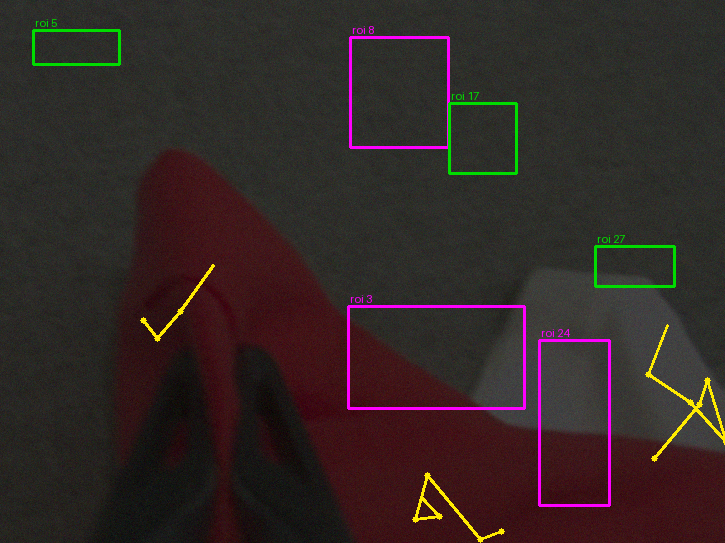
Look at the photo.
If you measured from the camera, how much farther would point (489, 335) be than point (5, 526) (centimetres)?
approximately 5.7 centimetres
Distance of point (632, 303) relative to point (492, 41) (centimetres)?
approximately 9.2 centimetres
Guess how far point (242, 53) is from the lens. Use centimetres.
approximately 19.0 centimetres
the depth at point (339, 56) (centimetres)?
approximately 20.0 centimetres
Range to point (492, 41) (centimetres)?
approximately 22.4 centimetres
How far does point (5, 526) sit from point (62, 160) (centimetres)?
approximately 7.8 centimetres
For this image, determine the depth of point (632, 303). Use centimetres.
approximately 16.5 centimetres
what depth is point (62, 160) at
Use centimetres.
approximately 15.7 centimetres
